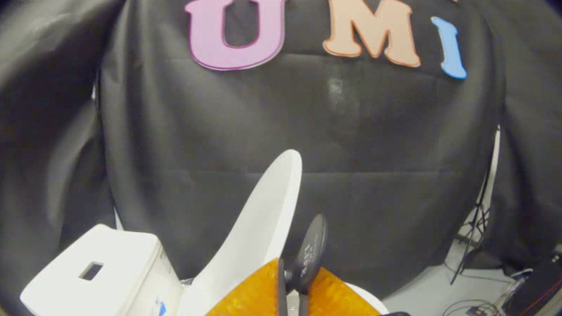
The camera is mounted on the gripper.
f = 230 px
- distant one of the spot at x=121, y=116, the pale floor at x=429, y=295: pale floor at x=429, y=295
- distant one of the spot at x=255, y=283, the spot at x=243, y=99: spot at x=243, y=99
- distant one of the spot at x=291, y=13, the spot at x=113, y=266: spot at x=291, y=13
- the spot at x=442, y=91 depth value (cm): 65.4
- Distance (the pale floor at x=429, y=295, the spot at x=255, y=283) (cm): 111.3
- depth to the spot at x=473, y=114 (cm): 66.2
- distance from the spot at x=243, y=99 to the spot at x=442, y=91 (cm): 68.6
